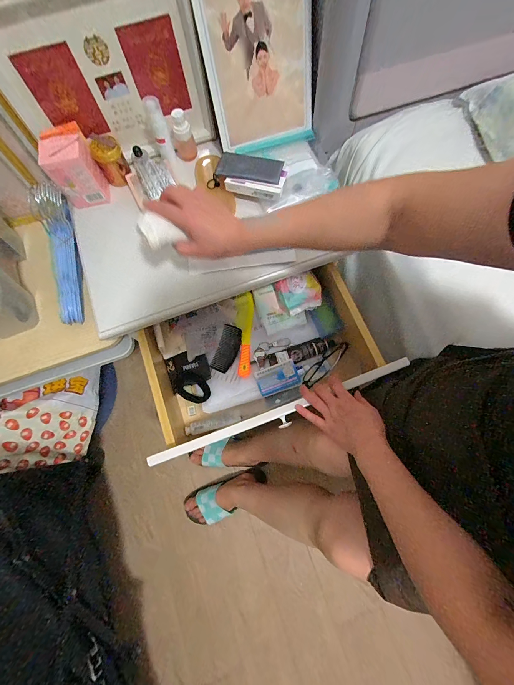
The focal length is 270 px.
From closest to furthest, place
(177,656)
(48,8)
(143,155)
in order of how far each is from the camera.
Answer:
(48,8), (143,155), (177,656)

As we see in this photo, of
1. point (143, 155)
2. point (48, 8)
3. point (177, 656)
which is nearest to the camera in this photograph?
point (48, 8)

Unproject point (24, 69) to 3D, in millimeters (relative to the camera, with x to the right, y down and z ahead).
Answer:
(-353, -415, 413)

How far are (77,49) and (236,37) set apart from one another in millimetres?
244

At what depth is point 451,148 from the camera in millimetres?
533

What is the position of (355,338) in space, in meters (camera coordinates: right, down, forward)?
(0.212, -0.010, 0.584)

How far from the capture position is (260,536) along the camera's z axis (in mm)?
787

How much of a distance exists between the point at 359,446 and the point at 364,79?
2.068 feet

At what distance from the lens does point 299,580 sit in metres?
0.74

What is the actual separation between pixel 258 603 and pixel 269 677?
145 millimetres

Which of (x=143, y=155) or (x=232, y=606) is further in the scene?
(x=232, y=606)

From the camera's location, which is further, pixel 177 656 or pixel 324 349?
pixel 177 656

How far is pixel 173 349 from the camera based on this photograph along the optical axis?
58.1 cm

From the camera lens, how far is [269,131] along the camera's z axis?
55.3 centimetres

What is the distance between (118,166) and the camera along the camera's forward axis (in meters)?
0.51

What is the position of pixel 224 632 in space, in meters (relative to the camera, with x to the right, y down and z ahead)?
(-0.085, 0.768, 0.719)

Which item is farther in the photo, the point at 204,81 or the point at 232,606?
the point at 232,606

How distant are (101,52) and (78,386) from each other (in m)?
0.63

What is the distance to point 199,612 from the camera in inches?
29.38

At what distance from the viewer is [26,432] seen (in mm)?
570

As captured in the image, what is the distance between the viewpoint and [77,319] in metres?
0.54

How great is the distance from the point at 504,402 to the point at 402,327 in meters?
0.23

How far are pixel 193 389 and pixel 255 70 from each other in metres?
0.59
